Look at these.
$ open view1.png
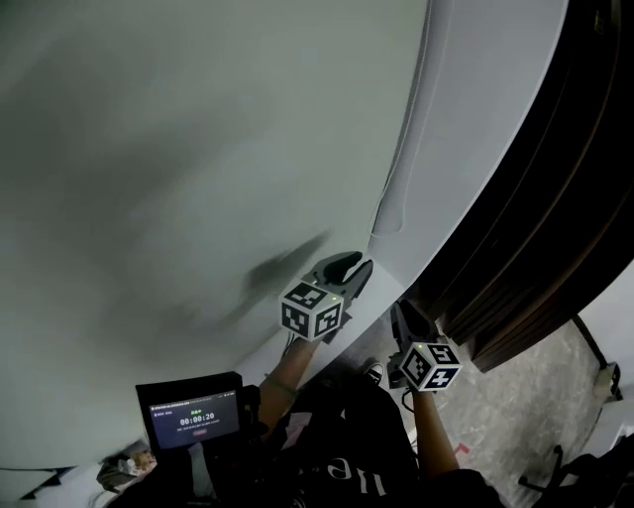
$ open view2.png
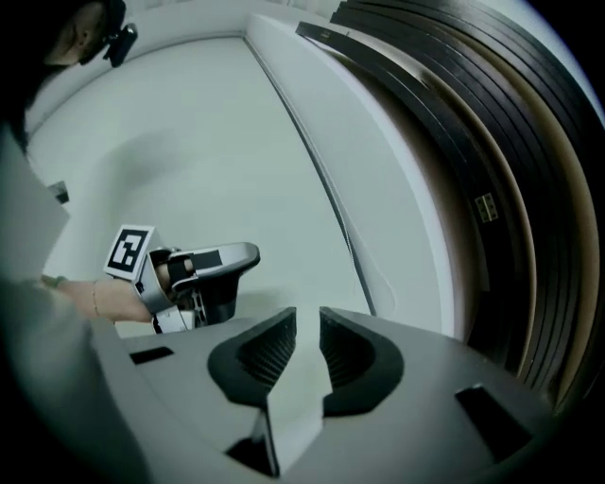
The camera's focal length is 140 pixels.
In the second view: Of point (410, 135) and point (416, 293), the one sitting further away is point (416, 293).
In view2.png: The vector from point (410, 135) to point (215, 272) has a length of 0.44 m.
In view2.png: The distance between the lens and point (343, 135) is 0.31 m.
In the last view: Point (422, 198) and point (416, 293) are 0.22 m apart.
